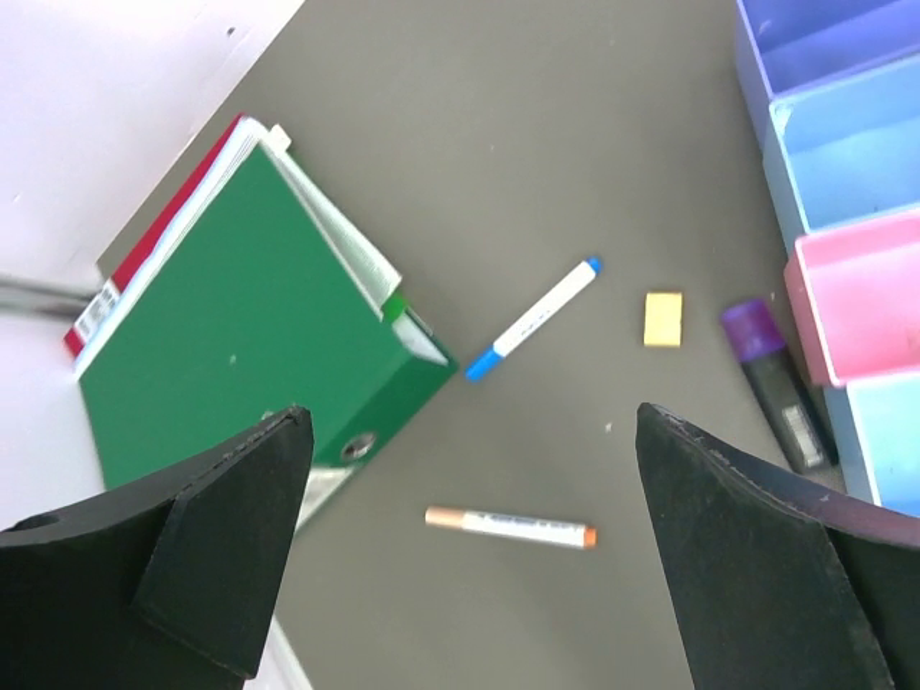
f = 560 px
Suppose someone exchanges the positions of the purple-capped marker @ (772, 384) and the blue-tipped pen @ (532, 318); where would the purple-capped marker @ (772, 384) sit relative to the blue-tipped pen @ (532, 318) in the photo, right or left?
left

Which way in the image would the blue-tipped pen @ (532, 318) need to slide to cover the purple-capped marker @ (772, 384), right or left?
right

